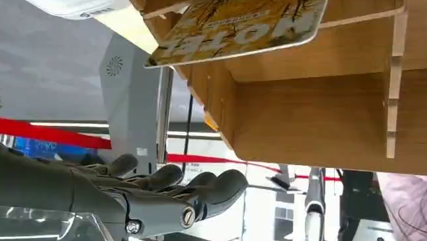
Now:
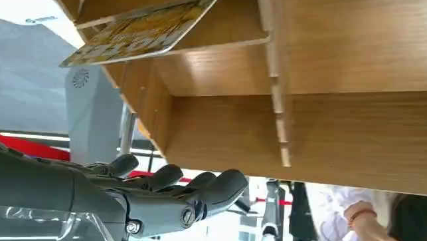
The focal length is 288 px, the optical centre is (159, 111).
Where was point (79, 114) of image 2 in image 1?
[116, 101]
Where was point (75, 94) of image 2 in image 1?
[110, 82]
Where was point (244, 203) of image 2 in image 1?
[282, 180]
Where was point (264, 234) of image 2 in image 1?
[309, 212]
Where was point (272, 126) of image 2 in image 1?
[366, 108]
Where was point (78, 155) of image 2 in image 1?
[118, 140]
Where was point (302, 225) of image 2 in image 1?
[355, 203]
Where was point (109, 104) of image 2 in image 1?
[146, 88]
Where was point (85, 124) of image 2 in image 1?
[123, 110]
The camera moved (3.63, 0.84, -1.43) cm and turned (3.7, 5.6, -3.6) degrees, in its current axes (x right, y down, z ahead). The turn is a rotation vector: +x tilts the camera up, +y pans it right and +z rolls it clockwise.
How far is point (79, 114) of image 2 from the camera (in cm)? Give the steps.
Same point in image 1: (116, 101)
Lens distortion: small
Without the rotation = (116, 101) rotated by (-3.7, -5.6, 3.6) degrees = (87, 116)
Parallax in x = 87 - 79 = 8 px, too small to triangulate
Depth by eye ≈ 116.2 cm
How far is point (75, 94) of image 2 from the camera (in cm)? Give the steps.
Same point in image 1: (110, 82)
Lens distortion: small
Without the rotation = (110, 82) rotated by (-3.7, -5.6, 3.6) degrees = (82, 96)
Parallax in x = 82 - 75 = 7 px, too small to triangulate
Depth by eye ≈ 120.2 cm
